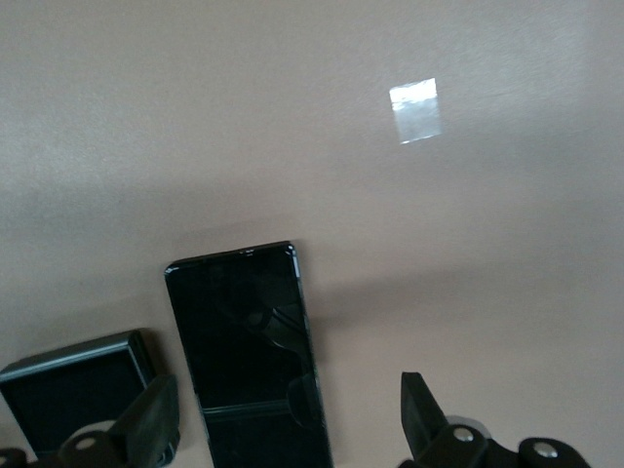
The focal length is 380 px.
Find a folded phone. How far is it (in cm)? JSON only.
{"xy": [73, 390], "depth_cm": 20.7}
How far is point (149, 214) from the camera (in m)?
0.202
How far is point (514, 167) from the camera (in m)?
0.213
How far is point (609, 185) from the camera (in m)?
0.221
